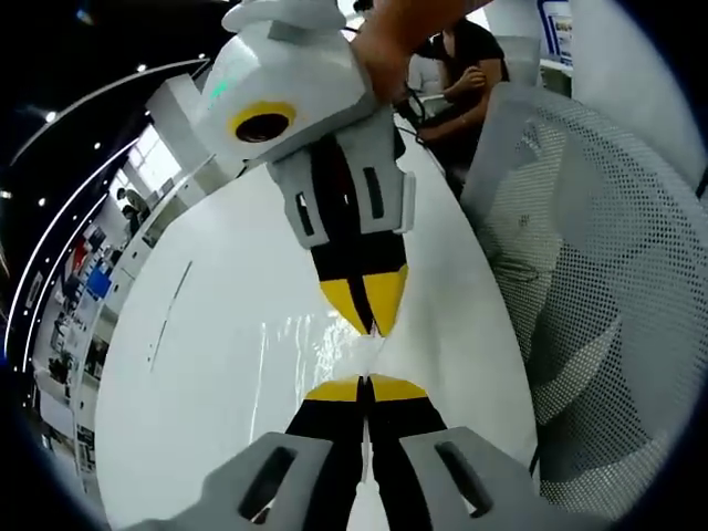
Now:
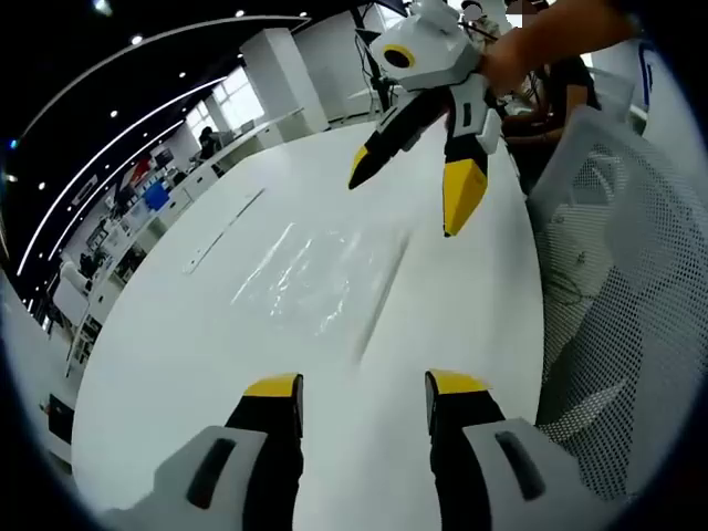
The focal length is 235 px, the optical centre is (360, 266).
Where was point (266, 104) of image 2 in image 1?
[180, 158]
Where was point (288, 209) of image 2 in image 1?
[220, 281]
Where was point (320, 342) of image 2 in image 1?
hidden
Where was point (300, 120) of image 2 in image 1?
[214, 167]
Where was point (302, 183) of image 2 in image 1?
[226, 245]
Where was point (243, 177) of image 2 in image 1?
[172, 248]
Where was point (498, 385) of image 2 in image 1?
[487, 414]
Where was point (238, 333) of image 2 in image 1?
[218, 430]
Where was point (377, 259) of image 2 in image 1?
[322, 321]
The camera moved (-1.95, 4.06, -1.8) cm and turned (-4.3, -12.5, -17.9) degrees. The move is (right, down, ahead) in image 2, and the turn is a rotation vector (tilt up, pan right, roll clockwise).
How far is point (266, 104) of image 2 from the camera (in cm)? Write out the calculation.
In image 1: (180, 158)
Lens distortion: too large to triangulate
Depth ≈ 358.7 cm
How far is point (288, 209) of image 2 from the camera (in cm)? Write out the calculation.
In image 1: (220, 281)
Lens distortion: too large to triangulate
Depth ≈ 42.6 cm
